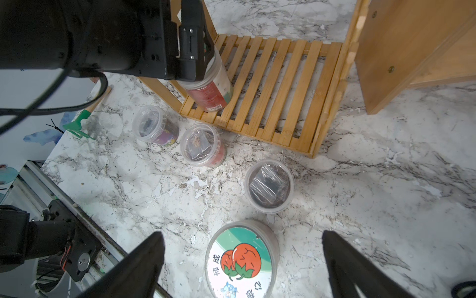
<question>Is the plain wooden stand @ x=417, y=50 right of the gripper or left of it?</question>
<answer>right</answer>
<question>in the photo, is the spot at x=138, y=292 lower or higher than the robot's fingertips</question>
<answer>lower</answer>
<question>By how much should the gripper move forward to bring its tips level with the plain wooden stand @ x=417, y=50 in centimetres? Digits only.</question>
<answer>14.7</answer>
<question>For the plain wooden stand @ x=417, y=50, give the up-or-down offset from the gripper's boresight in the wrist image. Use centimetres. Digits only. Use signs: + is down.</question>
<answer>-9.6</answer>
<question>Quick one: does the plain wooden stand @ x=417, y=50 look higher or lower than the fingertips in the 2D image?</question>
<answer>higher</answer>
